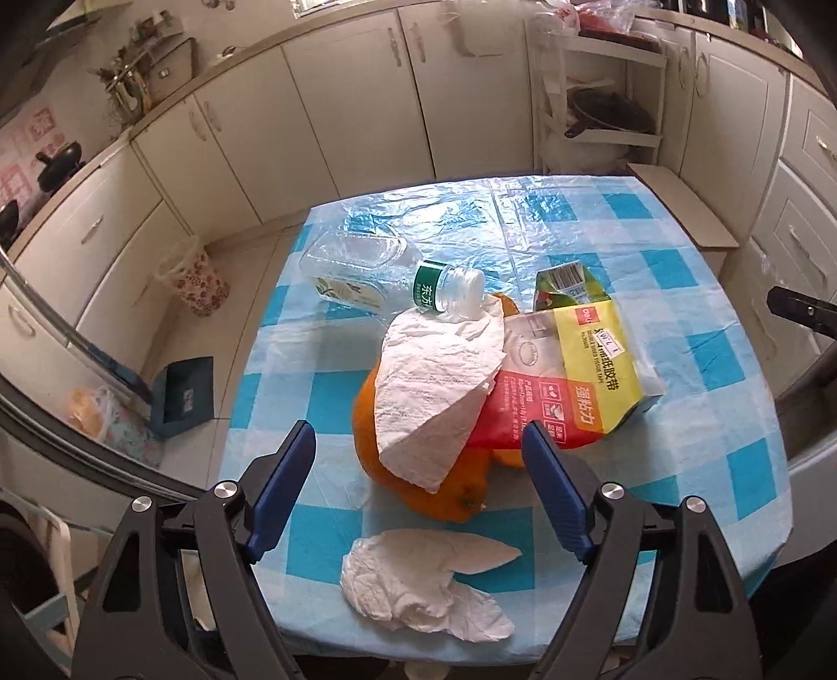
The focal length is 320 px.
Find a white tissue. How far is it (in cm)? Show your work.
Location: (437, 371)
Opposite edges: (381, 356), (482, 404)
Size in pixels = sqrt((482 - 381)**2 + (404 - 356)**2) = 112 px
Actual size ~ 5.7 cm
Depth = focal length * actual size / size in pixels = 320 * 5.7 / 112 = 16.3 cm
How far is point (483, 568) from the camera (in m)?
0.149
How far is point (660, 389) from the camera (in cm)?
15.2
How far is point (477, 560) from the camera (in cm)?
15.4
